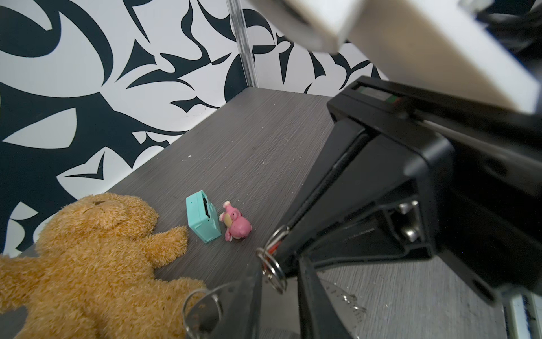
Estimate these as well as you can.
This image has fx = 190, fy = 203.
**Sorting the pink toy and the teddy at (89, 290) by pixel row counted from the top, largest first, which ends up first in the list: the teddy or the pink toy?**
The teddy.

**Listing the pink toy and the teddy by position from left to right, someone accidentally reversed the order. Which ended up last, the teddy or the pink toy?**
The teddy.

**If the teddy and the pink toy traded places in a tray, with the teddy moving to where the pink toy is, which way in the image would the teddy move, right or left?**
Right.

